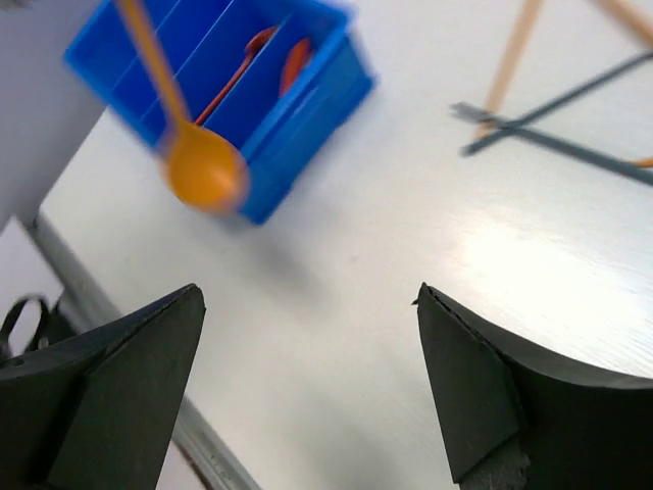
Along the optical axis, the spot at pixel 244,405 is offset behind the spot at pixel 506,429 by 28.5 centimetres.
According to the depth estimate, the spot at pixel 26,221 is 59.5 centimetres from the camera.
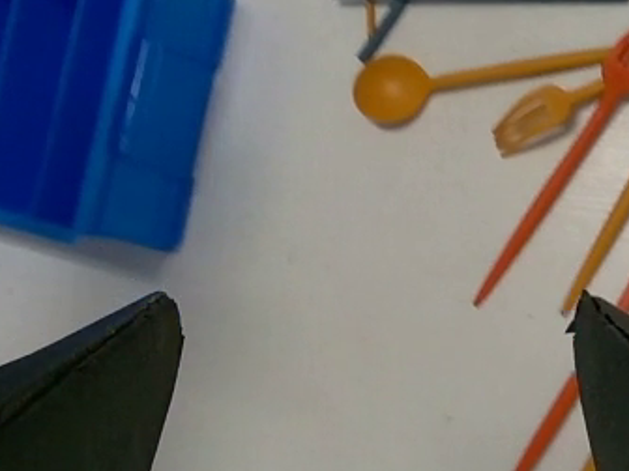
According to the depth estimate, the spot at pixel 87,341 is 11.9 centimetres from the camera.
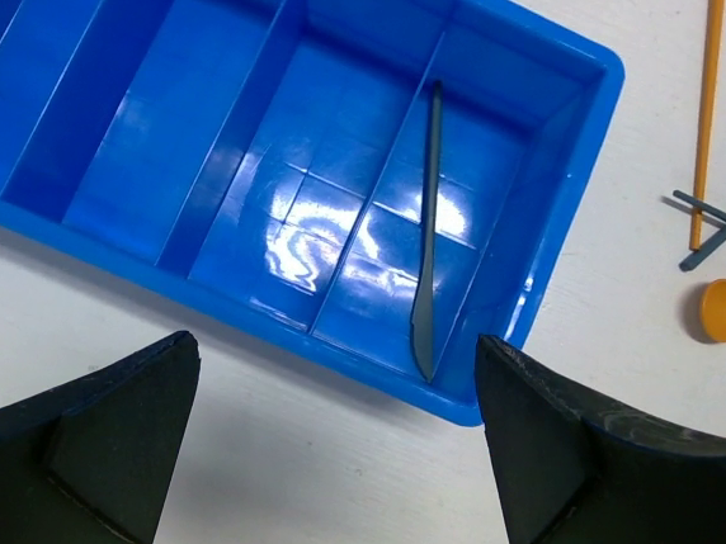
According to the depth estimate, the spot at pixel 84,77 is 26.0 centimetres from the camera.
